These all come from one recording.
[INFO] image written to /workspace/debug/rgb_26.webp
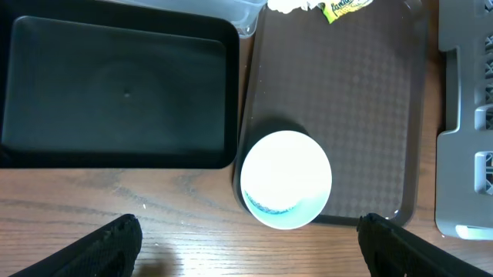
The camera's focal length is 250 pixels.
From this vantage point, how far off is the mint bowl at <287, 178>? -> 0.343 m
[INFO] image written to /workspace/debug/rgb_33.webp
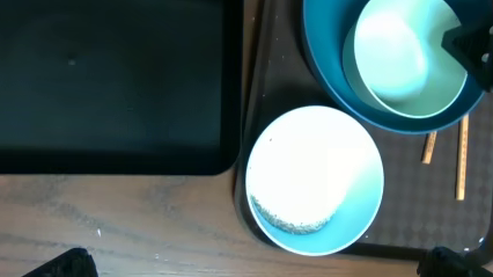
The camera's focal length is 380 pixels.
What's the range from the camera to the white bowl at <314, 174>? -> 0.338 m
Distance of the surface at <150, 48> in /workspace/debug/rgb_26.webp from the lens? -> 0.320 m
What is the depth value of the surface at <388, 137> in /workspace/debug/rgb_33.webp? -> 0.370 m
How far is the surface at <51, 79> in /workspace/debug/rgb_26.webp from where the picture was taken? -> 0.289 m
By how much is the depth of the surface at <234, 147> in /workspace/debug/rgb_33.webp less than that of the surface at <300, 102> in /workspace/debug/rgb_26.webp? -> 0.054 m
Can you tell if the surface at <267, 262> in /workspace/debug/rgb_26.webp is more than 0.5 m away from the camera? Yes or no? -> no
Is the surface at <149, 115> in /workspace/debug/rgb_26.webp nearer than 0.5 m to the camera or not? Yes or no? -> yes
